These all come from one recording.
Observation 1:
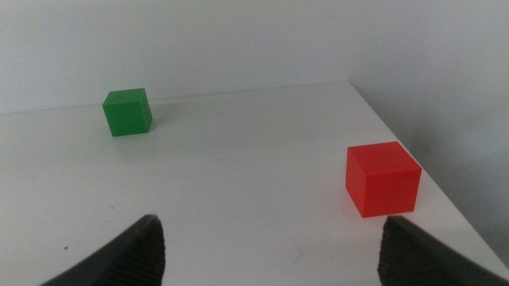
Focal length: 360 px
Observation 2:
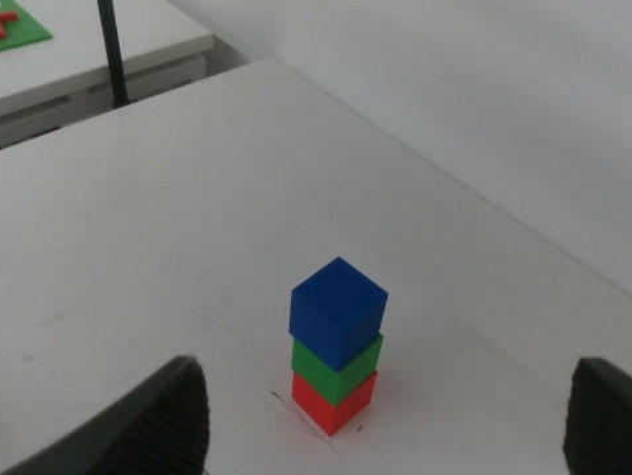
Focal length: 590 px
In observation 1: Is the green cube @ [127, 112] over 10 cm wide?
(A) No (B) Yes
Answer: A
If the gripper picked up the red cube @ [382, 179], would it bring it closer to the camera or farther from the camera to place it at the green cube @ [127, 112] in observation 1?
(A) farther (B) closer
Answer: A
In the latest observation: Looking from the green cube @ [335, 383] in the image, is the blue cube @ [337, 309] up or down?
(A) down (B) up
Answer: B
